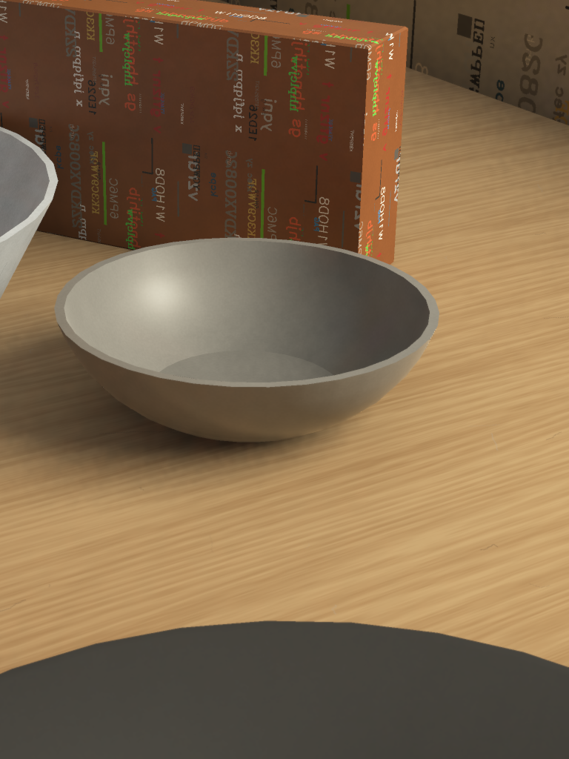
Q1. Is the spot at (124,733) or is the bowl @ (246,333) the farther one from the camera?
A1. The bowl @ (246,333).

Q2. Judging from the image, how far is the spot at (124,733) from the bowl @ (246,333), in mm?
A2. ~224 mm.

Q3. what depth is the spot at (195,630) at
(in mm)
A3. ~335 mm.

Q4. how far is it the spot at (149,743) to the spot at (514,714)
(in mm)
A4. ~77 mm.

